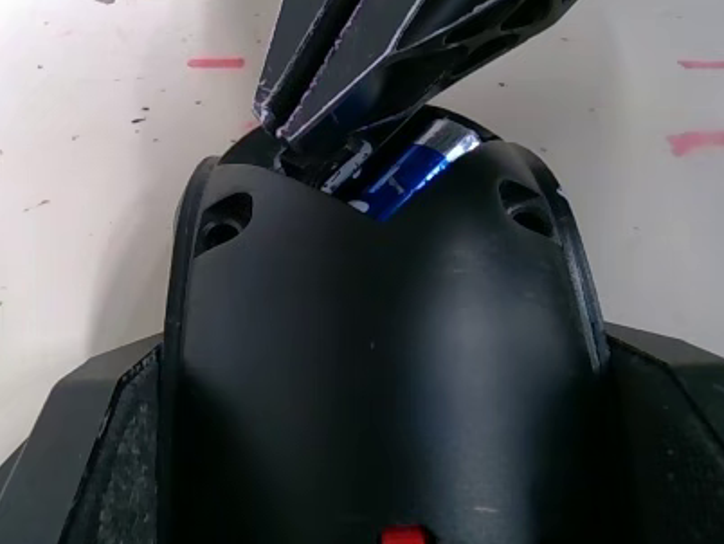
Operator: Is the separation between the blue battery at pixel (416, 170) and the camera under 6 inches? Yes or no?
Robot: Yes
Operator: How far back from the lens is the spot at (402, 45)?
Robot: In this image, the depth of the spot at (402, 45) is roughly 3.4 inches.
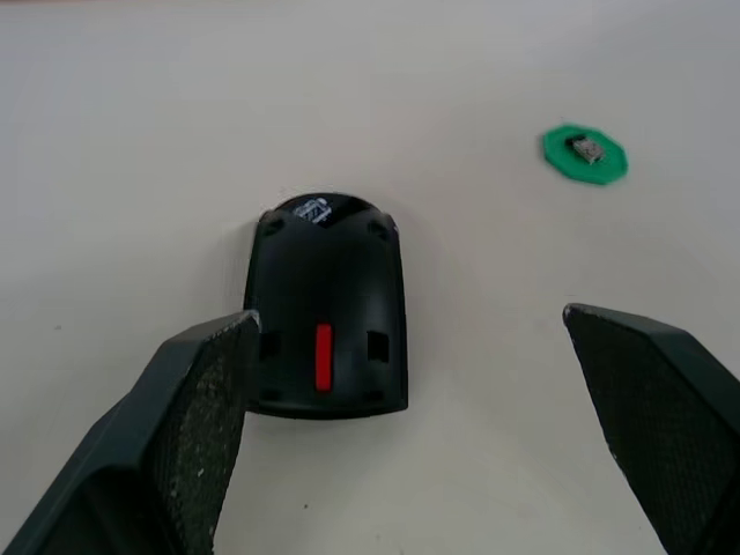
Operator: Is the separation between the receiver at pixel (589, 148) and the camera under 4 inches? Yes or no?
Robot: No
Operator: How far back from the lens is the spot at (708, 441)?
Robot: In this image, the depth of the spot at (708, 441) is roughly 2.4 inches.
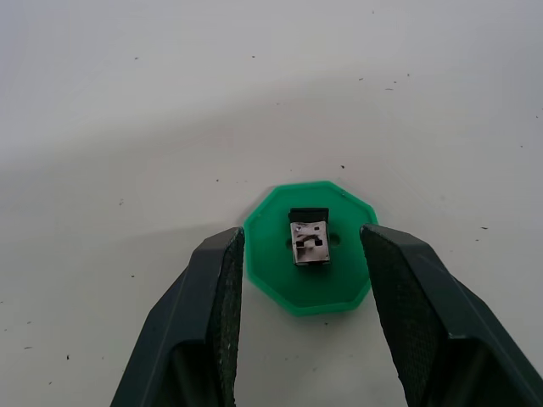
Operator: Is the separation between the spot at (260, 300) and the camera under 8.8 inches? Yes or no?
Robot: Yes
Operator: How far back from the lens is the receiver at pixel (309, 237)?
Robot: In this image, the depth of the receiver at pixel (309, 237) is roughly 4.6 inches.
